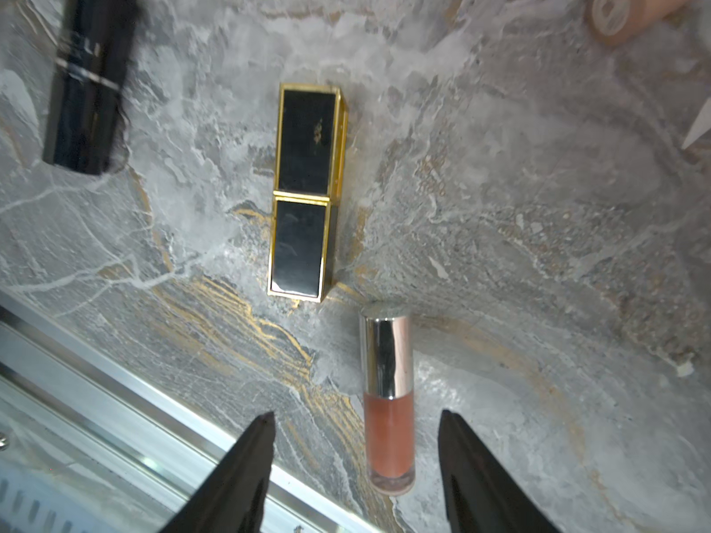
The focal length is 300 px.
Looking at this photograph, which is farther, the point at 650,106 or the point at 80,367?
the point at 80,367

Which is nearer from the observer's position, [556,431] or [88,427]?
[556,431]

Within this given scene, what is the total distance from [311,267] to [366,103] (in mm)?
69

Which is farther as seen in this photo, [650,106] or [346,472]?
[346,472]

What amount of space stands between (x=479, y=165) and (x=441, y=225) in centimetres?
2.8

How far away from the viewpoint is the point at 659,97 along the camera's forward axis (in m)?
0.113

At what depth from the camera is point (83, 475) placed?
172 mm

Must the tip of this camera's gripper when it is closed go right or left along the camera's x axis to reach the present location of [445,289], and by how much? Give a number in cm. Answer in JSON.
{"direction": "right", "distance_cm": 3.4}

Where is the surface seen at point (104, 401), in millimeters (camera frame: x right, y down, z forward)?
(-136, 69, 165)

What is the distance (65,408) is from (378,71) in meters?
0.232

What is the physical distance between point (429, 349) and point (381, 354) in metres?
0.031

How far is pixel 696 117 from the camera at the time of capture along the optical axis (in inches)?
4.42

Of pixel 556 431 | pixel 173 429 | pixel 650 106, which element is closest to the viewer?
pixel 650 106

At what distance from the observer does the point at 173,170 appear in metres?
0.139

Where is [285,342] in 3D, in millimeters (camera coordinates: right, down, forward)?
(-34, 34, 146)

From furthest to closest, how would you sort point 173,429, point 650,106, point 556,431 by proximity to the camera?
1. point 173,429
2. point 556,431
3. point 650,106

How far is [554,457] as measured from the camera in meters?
0.138

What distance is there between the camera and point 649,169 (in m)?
0.117

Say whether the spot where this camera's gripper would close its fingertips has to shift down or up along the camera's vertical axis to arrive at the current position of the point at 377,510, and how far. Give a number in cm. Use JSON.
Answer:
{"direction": "down", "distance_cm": 6.7}

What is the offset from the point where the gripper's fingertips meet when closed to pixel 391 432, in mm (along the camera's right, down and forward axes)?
(8, 14, 29)

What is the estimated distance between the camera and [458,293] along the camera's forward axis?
0.133m

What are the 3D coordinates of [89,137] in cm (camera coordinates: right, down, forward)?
(-11.4, -5.2, 12.8)

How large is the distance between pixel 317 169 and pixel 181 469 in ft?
0.553

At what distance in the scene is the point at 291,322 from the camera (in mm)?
144

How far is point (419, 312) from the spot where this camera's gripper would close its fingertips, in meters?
0.056

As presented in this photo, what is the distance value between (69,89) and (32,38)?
0.050 metres

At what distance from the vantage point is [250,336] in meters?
0.148
